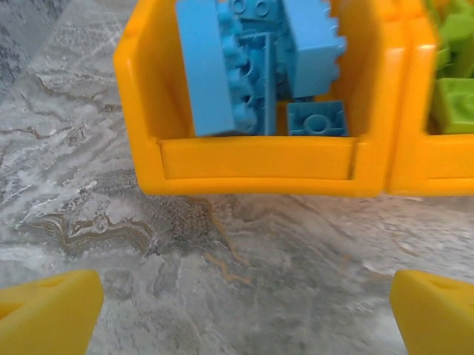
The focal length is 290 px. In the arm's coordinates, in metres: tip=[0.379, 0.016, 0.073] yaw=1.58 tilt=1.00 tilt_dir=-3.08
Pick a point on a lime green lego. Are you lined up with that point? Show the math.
Lime green lego: at (453, 96)
Spot straight below the gripper: (254, 310)
Gap right in the picture ≈ 0.107 m
Gap up in the picture ≈ 0.094 m
Picture right, in the arm's axes = (cos(yaw), sin(yaw)) = (cos(1.58), sin(1.58)) = (-0.009, 1.000)
Picture up, in the arm's axes = (-sin(yaw), cos(yaw)) = (-1.000, -0.009)
Move = gap right × picture right + gap up × picture up = 0.107 × (-0.009, 1.000) + 0.094 × (-1.000, -0.009) = (-0.095, 0.106) m
Target = tip + move = (0.379, 0.016) + (-0.095, 0.106) = (0.284, 0.122) m
Distance to move = √((-0.095)² + 0.106²) = 0.142 m
Lined up (within 0.02 m)? 0.142 ≥ 0.02, so no
